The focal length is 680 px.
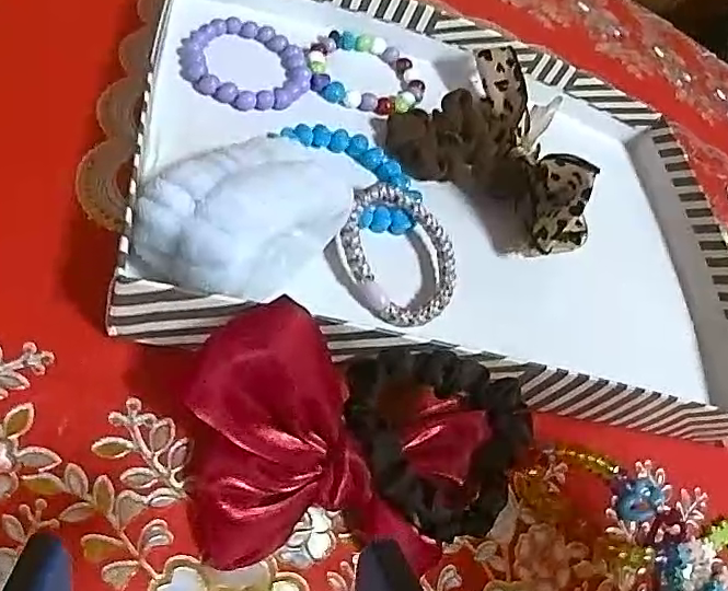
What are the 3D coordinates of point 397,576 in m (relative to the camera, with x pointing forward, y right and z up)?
(0.105, 0.007, -0.046)

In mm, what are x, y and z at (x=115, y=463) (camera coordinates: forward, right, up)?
(194, -76, -52)

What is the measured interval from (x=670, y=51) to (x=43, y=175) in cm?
67.3

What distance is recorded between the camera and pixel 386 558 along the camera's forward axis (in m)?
0.11

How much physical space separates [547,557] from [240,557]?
0.13 m

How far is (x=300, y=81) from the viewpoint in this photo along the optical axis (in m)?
0.32

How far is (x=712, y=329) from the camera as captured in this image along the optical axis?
0.36 metres

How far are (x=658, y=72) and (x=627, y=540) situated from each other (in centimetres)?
49.5

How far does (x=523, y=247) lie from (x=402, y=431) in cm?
15.0

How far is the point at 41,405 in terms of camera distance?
19.3 centimetres

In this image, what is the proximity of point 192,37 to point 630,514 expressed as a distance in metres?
0.30

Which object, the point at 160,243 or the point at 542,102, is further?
the point at 542,102

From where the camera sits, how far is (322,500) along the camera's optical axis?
0.678 feet

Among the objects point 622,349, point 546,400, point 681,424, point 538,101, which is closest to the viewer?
point 546,400

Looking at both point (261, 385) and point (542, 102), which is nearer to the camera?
point (261, 385)

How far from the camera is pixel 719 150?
56.4 centimetres

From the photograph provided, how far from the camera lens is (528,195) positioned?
1.099 feet

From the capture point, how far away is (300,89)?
314 millimetres

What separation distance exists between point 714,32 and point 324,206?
106.0 centimetres

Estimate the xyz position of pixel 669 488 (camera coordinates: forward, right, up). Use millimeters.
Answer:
(295, 152, -85)

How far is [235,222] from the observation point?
207mm

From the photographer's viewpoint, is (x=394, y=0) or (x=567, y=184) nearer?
(x=567, y=184)

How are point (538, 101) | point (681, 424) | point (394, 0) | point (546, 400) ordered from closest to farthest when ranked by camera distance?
point (546, 400) → point (681, 424) → point (394, 0) → point (538, 101)
